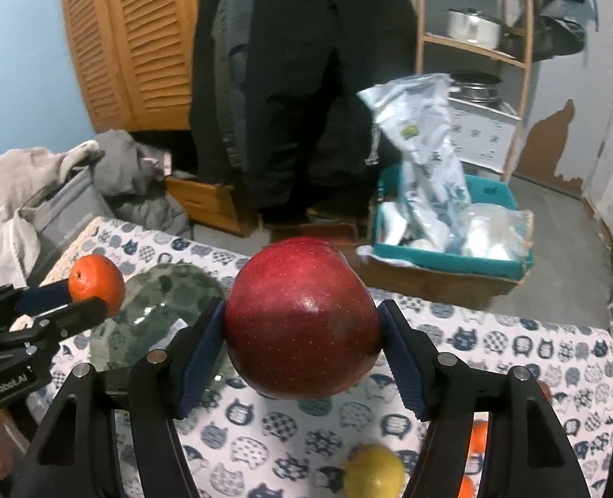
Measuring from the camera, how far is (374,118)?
0.42m

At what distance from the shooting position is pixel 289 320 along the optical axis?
91mm

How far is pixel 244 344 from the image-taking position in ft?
0.31

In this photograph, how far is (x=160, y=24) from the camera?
1.563 ft

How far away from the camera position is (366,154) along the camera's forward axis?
0.55m

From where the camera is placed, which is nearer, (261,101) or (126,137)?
(261,101)

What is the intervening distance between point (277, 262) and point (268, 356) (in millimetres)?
36

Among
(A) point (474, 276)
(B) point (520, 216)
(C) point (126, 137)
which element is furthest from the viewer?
(C) point (126, 137)

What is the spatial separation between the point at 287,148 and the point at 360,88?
0.20 meters

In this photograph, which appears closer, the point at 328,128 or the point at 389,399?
the point at 389,399

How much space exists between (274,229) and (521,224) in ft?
2.35

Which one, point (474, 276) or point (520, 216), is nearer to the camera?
point (520, 216)

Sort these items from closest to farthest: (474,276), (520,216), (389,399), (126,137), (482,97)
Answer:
(389,399) < (520,216) < (474,276) < (482,97) < (126,137)

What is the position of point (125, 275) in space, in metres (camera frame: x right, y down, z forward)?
(-0.349, 0.055, 0.448)

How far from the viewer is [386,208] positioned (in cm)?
59.5

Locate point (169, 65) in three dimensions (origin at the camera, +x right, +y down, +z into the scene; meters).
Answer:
(-0.381, -0.506, 0.571)

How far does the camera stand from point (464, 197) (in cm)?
55.2

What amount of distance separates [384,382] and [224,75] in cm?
61.7

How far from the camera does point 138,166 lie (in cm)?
75.5

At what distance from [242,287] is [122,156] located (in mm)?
885

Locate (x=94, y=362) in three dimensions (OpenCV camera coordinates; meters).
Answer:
(-0.316, 0.177, 0.299)

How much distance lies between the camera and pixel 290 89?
44.6 centimetres

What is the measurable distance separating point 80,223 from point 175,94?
1.475 feet
